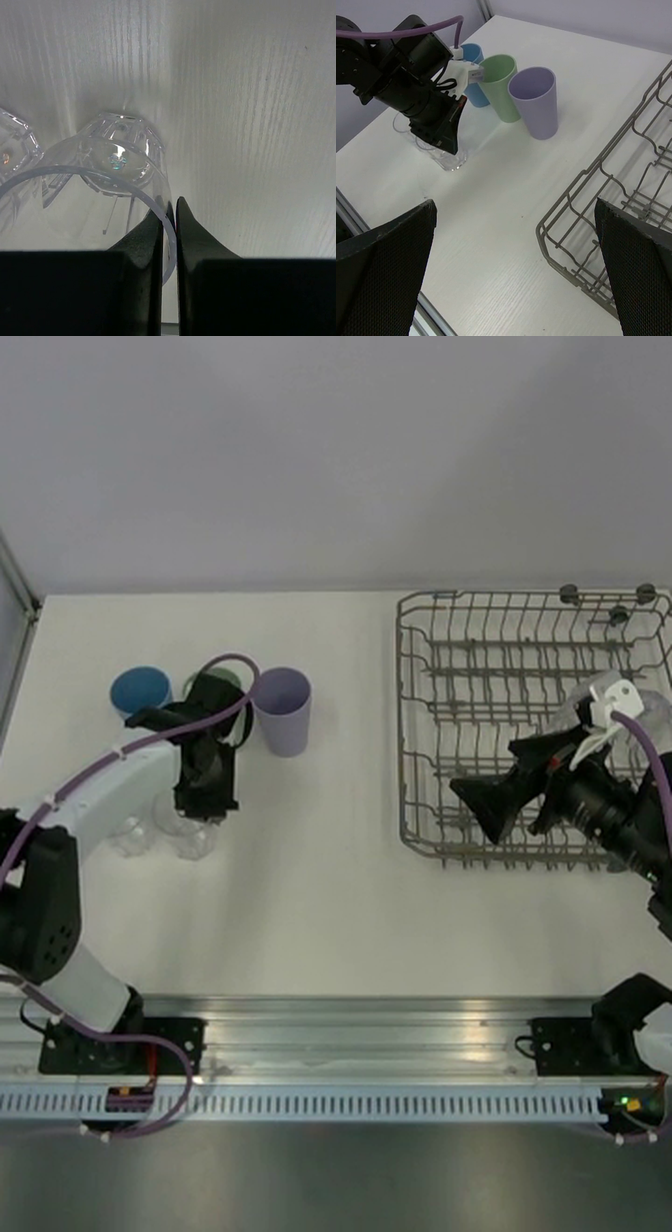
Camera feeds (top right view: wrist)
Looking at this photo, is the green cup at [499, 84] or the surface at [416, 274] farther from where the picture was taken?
The green cup at [499, 84]
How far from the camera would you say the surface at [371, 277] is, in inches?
Approx. 3.4 inches
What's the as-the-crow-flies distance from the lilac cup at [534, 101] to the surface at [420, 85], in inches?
Approx. 7.2 inches
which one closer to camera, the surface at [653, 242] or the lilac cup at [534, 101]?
The surface at [653, 242]
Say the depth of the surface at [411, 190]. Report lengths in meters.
Approx. 0.599 meters
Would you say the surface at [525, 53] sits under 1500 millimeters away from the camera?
Yes
